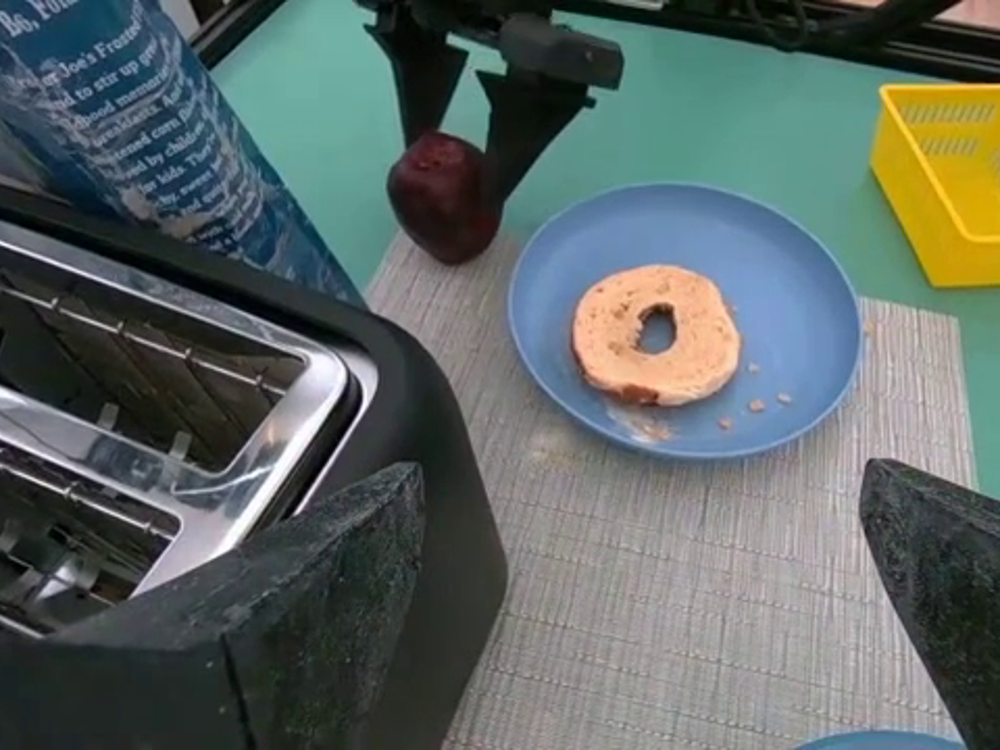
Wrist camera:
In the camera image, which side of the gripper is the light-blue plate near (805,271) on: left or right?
right
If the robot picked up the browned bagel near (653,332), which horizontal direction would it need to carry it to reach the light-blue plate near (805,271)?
right
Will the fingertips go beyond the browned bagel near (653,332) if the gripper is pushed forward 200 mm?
No
